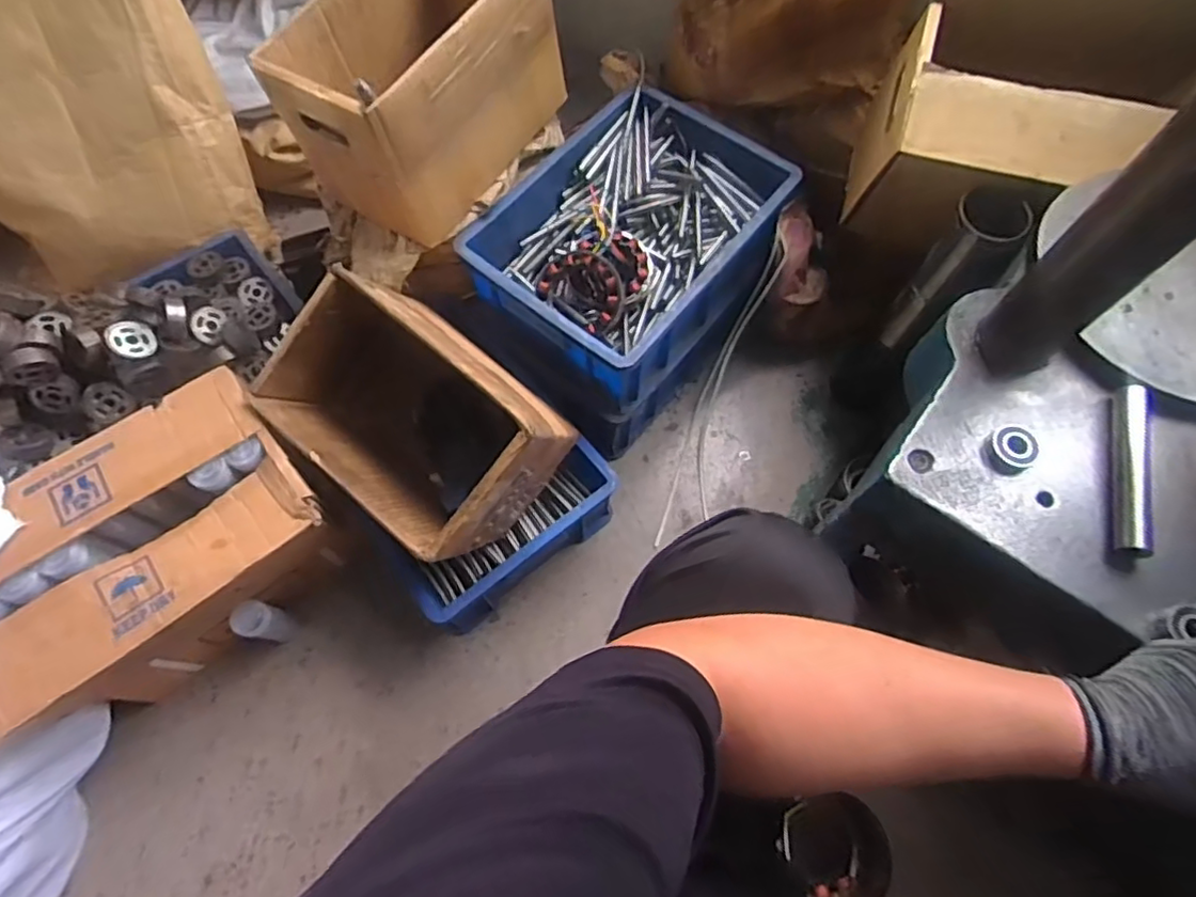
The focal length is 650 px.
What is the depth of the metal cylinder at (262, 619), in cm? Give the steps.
Opposite edges: (228, 618), (297, 626)
Actual size ≈ 9.3 cm
Apparent size = √((297 − 228)² + (626 − 618)²) = 69 px
Depth = focal length × actual size / apparent size = 650 × 9.3 / 69 = 87.6 cm
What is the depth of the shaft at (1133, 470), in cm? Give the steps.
Opposite edges: (1131, 383), (1133, 557)
Actual size ≈ 14.3 cm
Apparent size = √((1133 − 1131)² + (557 − 383)²) = 174 px
Depth = focal length × actual size / apparent size = 650 × 14.3 / 174 = 53.4 cm
